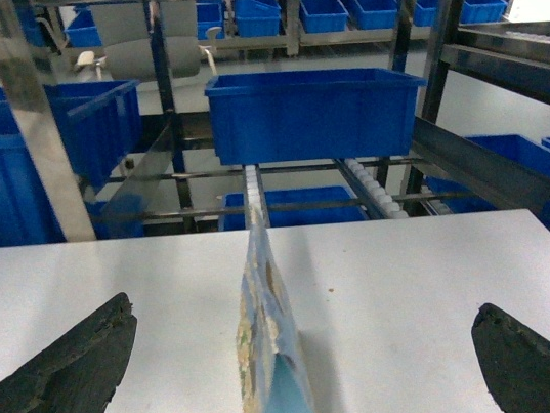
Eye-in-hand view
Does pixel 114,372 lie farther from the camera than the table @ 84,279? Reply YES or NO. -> NO
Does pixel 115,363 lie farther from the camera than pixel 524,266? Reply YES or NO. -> NO
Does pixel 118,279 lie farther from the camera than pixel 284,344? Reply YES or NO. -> YES
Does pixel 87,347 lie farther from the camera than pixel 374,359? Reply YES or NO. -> NO
